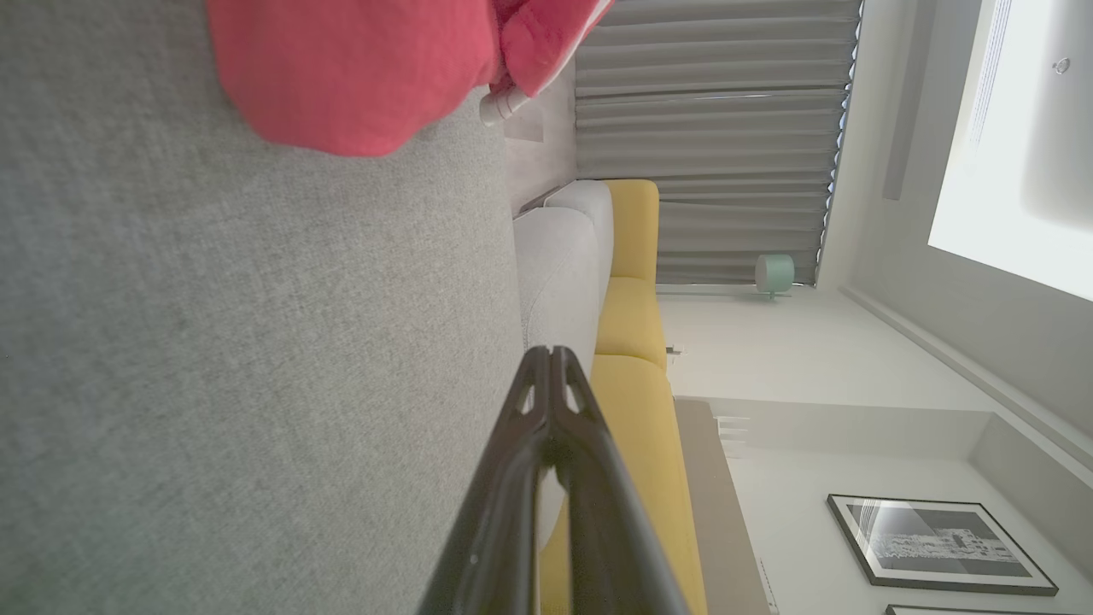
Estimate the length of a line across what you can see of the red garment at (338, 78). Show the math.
Physical size: about 11.0 cm
Opposite edges: (219, 78), (552, 78)
Size in pixels = 552 - 219 = 333 px
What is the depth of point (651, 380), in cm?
161.6
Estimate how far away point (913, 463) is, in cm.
193.0
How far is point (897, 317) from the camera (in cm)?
277.2
